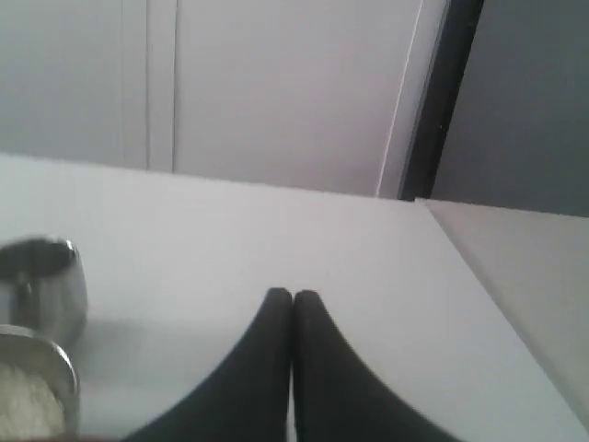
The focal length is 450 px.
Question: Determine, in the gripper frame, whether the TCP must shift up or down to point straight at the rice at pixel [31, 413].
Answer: It's down in the gripper's frame.

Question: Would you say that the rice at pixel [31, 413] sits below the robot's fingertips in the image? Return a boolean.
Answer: True.

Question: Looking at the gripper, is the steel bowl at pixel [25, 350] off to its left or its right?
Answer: Left, I think.

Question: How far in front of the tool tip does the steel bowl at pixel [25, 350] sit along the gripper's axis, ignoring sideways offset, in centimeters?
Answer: 16.2 centimeters in the pointing direction.

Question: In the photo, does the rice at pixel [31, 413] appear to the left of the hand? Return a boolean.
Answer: true

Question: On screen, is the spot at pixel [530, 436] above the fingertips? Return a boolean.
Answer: False.

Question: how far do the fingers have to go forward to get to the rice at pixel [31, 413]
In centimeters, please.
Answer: 12.9 centimeters along the approach axis.

